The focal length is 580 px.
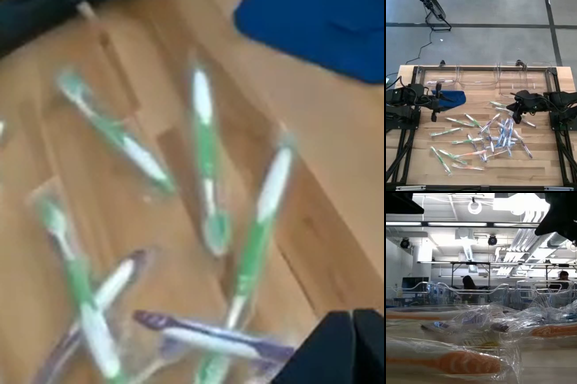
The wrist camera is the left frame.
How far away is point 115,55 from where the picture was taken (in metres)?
0.55

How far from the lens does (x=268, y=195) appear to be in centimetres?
37.2

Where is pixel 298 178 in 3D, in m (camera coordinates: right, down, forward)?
(0.071, -0.009, 0.376)

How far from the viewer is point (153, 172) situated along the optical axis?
1.420 feet

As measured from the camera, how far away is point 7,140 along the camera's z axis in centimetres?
53.9

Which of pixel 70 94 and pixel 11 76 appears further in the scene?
pixel 11 76

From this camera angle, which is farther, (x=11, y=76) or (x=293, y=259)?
(x=11, y=76)

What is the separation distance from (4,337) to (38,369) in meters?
0.04

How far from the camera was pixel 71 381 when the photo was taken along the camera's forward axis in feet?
1.18

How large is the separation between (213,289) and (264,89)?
16.7 cm

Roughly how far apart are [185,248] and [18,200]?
6.56 inches

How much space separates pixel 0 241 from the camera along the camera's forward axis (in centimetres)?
46.5

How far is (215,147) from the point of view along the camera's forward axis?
16.75 inches

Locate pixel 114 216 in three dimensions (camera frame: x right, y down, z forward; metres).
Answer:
(-0.053, 0.018, 0.429)

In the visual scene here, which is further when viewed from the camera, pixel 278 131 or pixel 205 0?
pixel 205 0

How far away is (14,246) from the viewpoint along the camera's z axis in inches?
17.89

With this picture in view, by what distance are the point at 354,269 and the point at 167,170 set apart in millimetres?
169

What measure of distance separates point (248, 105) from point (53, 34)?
26.3cm

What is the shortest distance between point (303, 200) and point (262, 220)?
0.03 m

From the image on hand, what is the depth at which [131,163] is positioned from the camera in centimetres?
45.4

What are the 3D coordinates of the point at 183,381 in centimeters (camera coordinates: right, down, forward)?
(-0.4, 10.7, 32.5)

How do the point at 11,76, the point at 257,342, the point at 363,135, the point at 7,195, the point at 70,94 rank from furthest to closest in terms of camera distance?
the point at 11,76, the point at 70,94, the point at 7,195, the point at 363,135, the point at 257,342

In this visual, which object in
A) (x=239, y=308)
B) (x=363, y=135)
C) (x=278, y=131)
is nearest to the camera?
(x=239, y=308)
